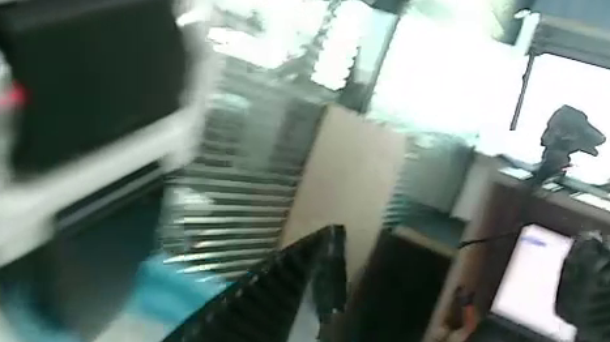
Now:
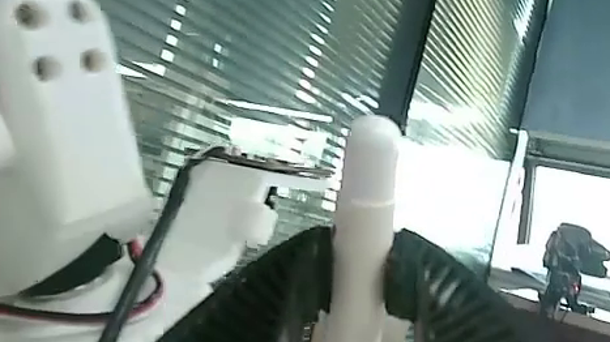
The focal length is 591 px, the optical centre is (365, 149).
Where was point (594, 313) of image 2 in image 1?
[577, 195]
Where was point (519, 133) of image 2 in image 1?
[526, 16]
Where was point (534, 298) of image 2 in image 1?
[523, 177]
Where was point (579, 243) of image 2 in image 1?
[576, 125]
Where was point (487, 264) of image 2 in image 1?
[471, 148]
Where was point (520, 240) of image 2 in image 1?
[512, 127]
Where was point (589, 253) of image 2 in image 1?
[585, 135]
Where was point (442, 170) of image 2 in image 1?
[442, 43]
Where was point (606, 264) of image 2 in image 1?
[598, 148]
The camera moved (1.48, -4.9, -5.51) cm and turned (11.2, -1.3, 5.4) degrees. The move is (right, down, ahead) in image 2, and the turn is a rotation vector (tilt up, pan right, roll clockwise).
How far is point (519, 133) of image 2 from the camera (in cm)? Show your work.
Match in image 1: (526, 16)
Lens distortion: small
Without the rotation = (526, 16) rotated by (-11.2, 1.3, -5.4) degrees = (528, 118)
Disparity in y = 118 - 133 = -15 px
Pixels from centre = 118 - 149 = -31 px
Depth = (focal length * move down - pixels from centre * move ahead) / disparity = (591 * (-4.9) - (-31) * (-5.51)) / (-15) = (-2895.9 - 170.81) / (-15) = -3066.71 / (-15) = 204.4 cm
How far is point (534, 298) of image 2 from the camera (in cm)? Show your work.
Match in image 1: (523, 177)
Lens distortion: small
Without the rotation = (523, 177) rotated by (-11.2, 1.3, -5.4) degrees = (549, 279)
Disparity in y = 279 - 298 = -19 px
Pixels from centre = 279 - 149 = 130 px
Depth = (focal length * move down - pixels from centre * move ahead) / disparity = (591 * (-4.9) - 130 * (-5.51)) / (-19) = (-2895.9 - (-716.3)) / (-19) = -2179.6 / (-19) = 114.7 cm
